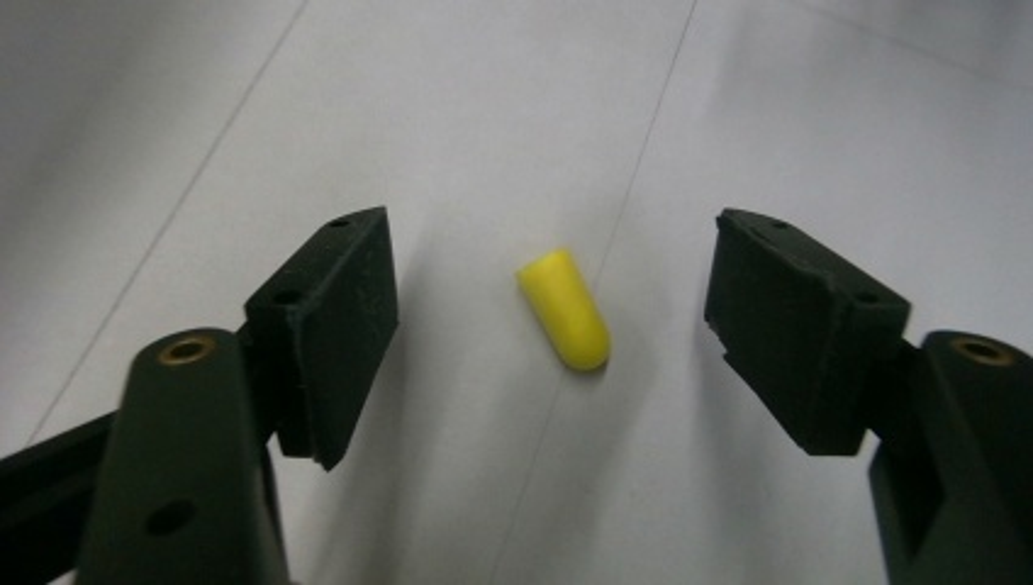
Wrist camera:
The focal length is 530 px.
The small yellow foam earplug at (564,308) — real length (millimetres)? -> I'd guess 25 millimetres.
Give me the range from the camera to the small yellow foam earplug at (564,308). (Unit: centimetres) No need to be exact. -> I'd say 10 centimetres.
